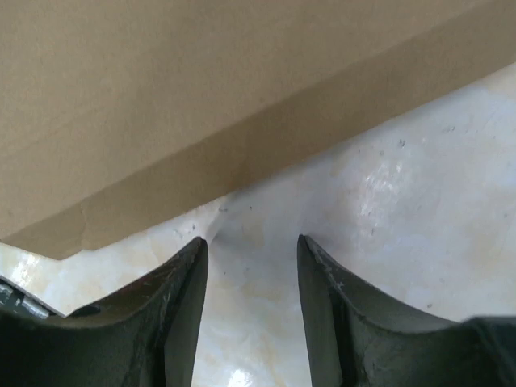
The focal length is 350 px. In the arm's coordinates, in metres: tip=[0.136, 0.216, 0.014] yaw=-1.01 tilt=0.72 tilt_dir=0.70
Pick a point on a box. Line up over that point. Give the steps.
Box: pixel (112, 109)
Spot straight below the gripper: (253, 241)
Offset right in the picture ~ -0.043 m
Offset up in the picture ~ 0.054 m
Picture right, in the arm's axes = (cos(yaw), sin(yaw)) = (cos(-1.01), sin(-1.01)) = (0.532, -0.847)
Picture up, in the arm's axes = (-sin(yaw), cos(yaw)) = (0.847, 0.532)
Move = offset right * picture right + offset up * picture up = -0.043 * (0.532, -0.847) + 0.054 * (0.847, 0.532) = (0.023, 0.065) m
Goal = tip + move = (0.136, 0.216) + (0.023, 0.065) = (0.159, 0.281) m
Length of the move = sqrt(0.023**2 + 0.065**2) = 0.069 m
Lined up already (within 0.02 m)? 0.069 >= 0.02, so no
